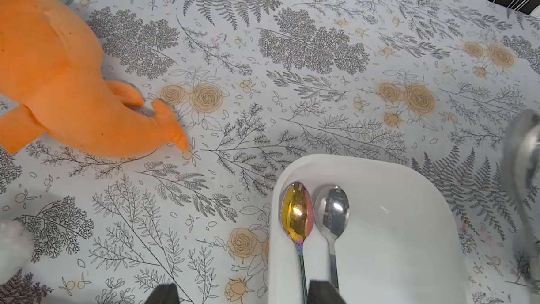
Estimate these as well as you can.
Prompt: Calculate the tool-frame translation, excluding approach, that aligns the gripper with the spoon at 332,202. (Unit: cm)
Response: 9 centimeters right and 11 centimeters down

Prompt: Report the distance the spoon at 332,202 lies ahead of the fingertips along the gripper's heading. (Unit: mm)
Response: 173 millimeters

